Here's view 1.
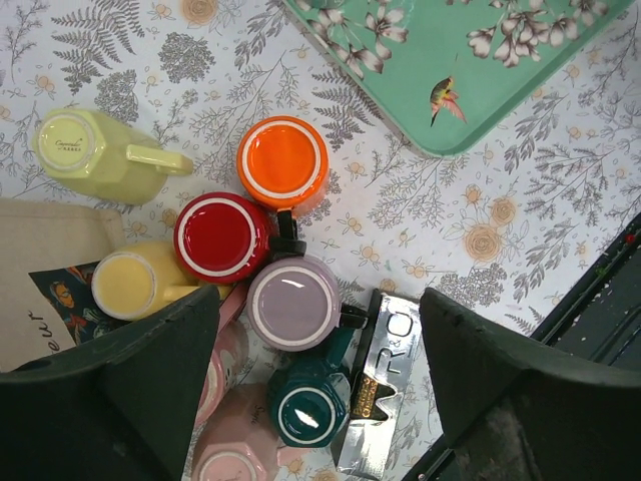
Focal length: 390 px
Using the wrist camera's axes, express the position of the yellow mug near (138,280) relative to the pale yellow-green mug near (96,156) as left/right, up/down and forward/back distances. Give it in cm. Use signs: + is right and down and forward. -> 3, 10, 0
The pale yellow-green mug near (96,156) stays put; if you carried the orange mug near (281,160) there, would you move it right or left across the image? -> left
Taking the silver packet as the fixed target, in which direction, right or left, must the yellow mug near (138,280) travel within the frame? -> right
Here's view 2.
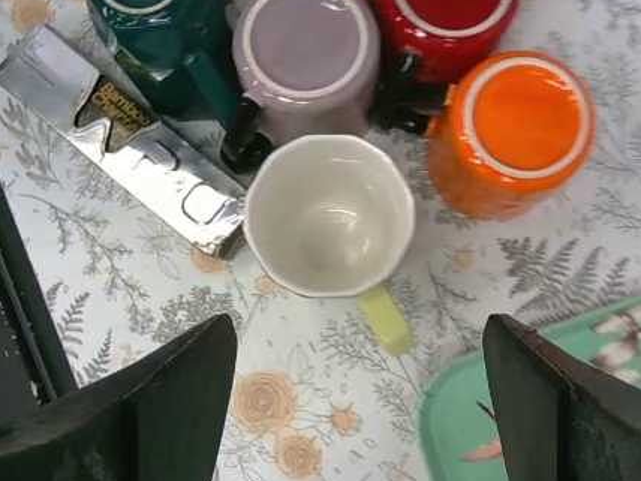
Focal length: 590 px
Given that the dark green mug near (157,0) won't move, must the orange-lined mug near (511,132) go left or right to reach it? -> left
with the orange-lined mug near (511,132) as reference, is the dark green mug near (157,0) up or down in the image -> up
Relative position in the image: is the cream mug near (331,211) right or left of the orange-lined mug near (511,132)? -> left
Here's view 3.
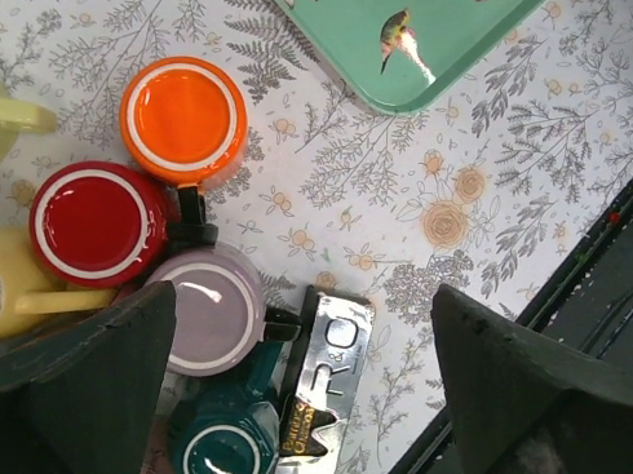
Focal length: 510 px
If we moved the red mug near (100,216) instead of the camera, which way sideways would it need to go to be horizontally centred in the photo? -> right
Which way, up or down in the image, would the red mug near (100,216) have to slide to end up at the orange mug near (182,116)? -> up
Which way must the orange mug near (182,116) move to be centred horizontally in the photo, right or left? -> right
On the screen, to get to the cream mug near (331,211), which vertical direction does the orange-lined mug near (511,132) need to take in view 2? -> down
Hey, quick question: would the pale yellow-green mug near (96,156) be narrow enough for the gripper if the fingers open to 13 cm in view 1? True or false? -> True.
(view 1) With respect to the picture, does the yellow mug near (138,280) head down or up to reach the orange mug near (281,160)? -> up
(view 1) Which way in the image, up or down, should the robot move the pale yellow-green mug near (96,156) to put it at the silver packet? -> down
